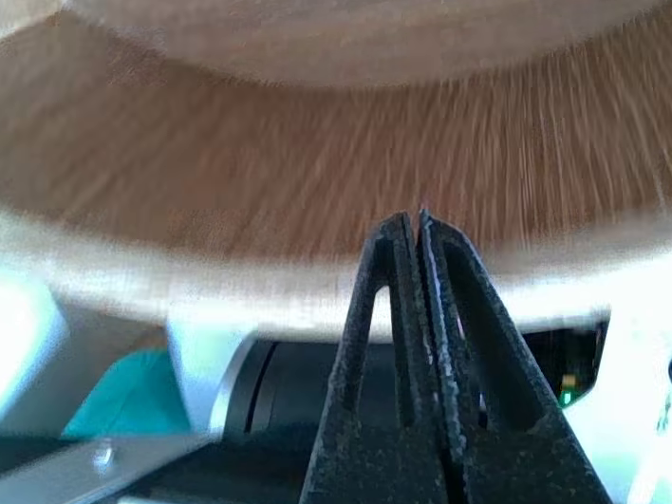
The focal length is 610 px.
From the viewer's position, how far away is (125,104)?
178mm

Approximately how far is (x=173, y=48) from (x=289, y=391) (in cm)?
20.7

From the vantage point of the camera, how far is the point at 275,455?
11.25 inches

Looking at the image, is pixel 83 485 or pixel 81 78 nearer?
pixel 81 78

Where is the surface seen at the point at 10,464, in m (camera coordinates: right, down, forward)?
(-0.159, 0.104, 0.300)

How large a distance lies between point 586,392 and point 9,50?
22.83 inches

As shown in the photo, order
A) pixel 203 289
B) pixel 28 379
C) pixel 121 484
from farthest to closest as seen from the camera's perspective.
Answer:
pixel 28 379
pixel 121 484
pixel 203 289

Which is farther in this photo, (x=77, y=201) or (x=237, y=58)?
(x=237, y=58)

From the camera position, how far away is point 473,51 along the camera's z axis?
0.602 ft

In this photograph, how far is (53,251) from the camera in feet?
0.442

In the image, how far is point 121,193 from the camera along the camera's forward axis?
0.151 meters

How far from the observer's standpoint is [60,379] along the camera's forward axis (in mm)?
1114

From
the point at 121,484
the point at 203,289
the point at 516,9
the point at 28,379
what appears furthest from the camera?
the point at 28,379

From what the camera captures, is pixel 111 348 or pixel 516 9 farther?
pixel 111 348

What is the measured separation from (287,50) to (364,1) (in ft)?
0.095

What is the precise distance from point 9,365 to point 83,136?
101.2cm

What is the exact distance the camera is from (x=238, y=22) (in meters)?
0.199

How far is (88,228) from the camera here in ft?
0.459

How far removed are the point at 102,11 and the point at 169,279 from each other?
11.7 cm

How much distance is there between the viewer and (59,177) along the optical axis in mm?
151

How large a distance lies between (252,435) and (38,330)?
0.915 m

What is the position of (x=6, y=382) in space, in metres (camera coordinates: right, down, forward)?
(-0.546, 0.217, 1.019)

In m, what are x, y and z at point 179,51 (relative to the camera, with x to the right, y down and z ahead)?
(-0.051, -0.066, 0.201)
